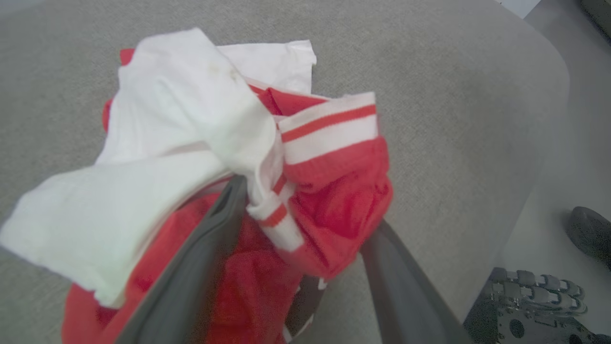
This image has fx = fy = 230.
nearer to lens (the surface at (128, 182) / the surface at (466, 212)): surface at (128, 182)
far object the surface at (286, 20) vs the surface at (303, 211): surface at (286, 20)
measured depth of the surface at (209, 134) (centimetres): 8.8
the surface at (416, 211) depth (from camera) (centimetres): 16.6
